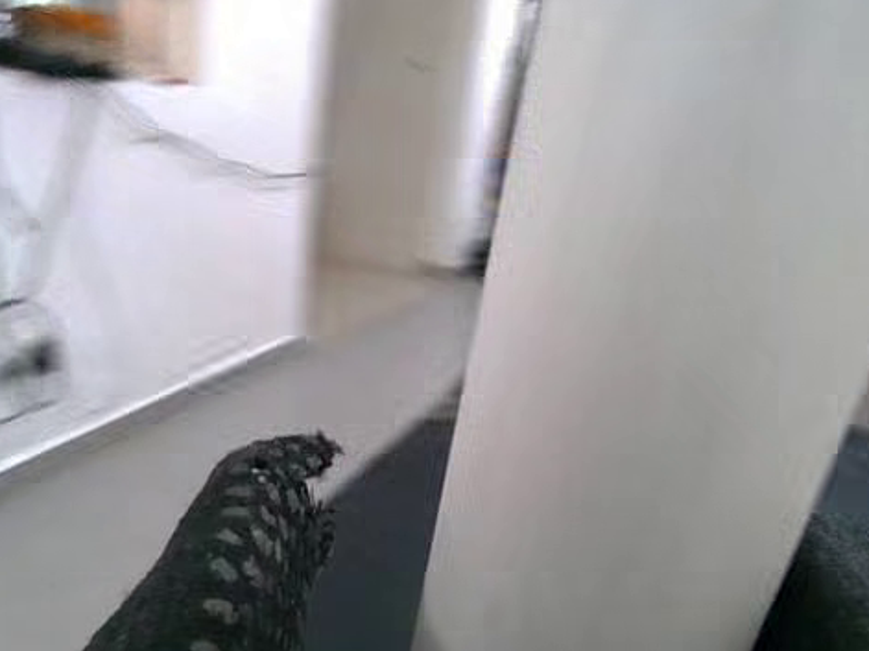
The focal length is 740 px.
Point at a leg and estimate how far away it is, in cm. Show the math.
Location: (646, 406)
Edges: (465, 377), (834, 452)
Span in the image = √((834 − 465)² + (452 − 377)²) = 377 px
Real span ≈ 3.3 cm
Depth = focal length × real span / span in the image = 740 × 3.3 / 377 = 6.5 cm
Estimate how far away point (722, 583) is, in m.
0.065
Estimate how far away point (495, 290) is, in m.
0.069
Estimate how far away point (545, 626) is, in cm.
6.8
